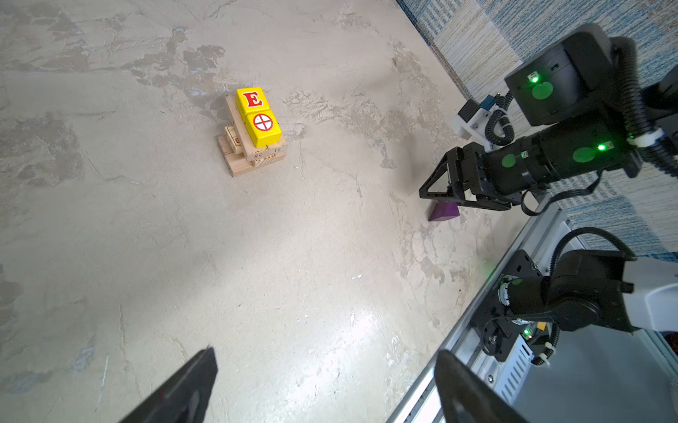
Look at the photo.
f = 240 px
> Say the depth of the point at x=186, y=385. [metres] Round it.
0.07 metres.
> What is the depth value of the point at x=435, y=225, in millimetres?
406 millimetres.
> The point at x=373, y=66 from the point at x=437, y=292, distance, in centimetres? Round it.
41 centimetres.
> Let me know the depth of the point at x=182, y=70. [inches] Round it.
13 inches.
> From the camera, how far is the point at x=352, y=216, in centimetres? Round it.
35 centimetres.
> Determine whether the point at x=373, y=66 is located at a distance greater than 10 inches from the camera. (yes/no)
Yes.
